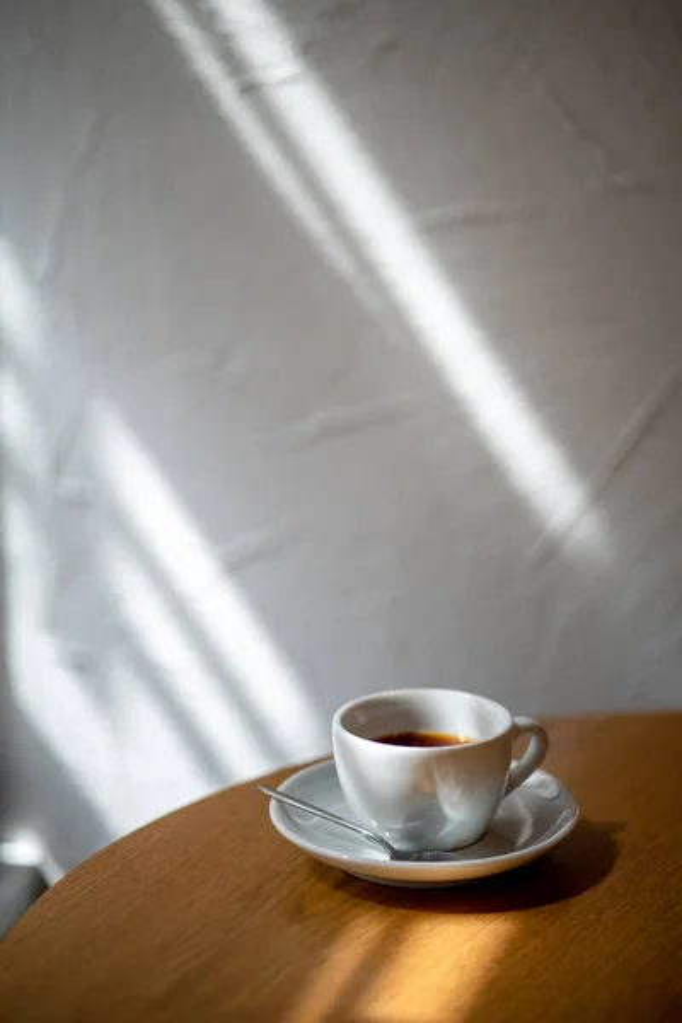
spatial distance the white coffee cup @ column 432, row 773 to the white saucer @ column 481, row 860 - 4.4 centimeters
the white coffee cup camera distance - 73.0 centimeters
range the point at column 360, row 786 to the cup and saucer set @ column 427, row 791 - 3.5 centimeters
the cup and saucer set depth value - 73.3 centimeters
the point at column 248, row 805 camera range - 83.5 centimeters
camera depth of the white saucer - 71.9 centimeters
